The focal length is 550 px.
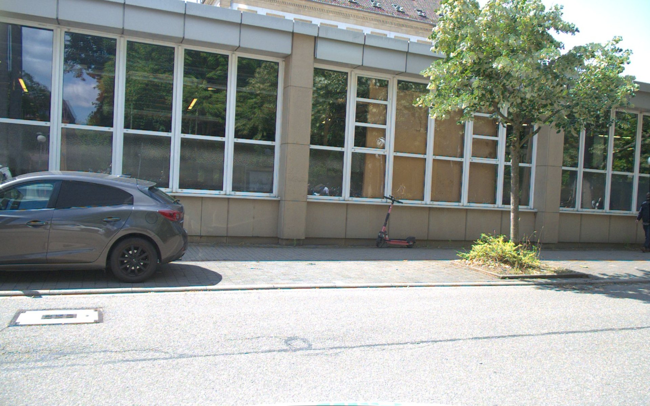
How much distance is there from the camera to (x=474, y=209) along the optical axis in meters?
14.7

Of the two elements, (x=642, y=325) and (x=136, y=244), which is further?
(x=136, y=244)

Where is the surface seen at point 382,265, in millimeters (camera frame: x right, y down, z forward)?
(1024, 1238, 10720)

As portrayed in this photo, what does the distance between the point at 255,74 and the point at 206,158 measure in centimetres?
522

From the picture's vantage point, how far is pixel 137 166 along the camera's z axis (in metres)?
11.7

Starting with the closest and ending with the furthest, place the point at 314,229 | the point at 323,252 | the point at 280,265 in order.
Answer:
the point at 280,265
the point at 323,252
the point at 314,229

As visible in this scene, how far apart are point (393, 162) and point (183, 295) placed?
25.1 ft

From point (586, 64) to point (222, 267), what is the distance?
744 cm

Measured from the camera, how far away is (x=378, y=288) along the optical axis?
8797 mm

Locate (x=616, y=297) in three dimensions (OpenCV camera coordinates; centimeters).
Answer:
(476, 155, 907)

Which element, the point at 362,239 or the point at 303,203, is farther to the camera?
the point at 362,239

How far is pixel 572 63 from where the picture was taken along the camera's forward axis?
1008 centimetres

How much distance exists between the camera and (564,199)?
1781cm

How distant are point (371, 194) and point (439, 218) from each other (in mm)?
1996

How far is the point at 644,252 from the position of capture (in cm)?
1635

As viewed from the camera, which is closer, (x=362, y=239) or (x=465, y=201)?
(x=362, y=239)

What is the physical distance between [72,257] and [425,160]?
936 cm

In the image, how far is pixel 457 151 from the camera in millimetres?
14803

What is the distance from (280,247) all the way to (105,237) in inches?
208

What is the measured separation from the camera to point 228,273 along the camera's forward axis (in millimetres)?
8964

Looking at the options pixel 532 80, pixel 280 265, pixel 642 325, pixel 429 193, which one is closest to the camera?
pixel 642 325

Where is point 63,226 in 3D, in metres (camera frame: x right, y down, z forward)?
(-3.61, 0.34, 7.39)

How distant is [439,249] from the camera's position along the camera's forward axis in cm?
1414
